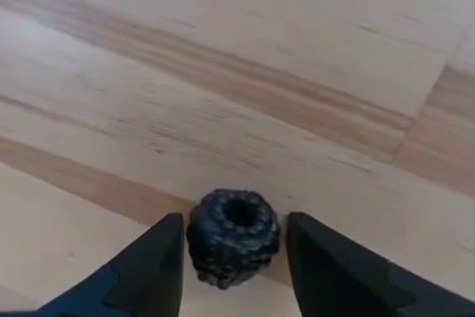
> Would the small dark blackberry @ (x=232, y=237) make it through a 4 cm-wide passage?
Yep.
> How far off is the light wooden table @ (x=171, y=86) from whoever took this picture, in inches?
4.0
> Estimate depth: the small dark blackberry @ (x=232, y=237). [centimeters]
9.1
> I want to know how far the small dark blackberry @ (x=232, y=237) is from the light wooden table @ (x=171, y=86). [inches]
1.6
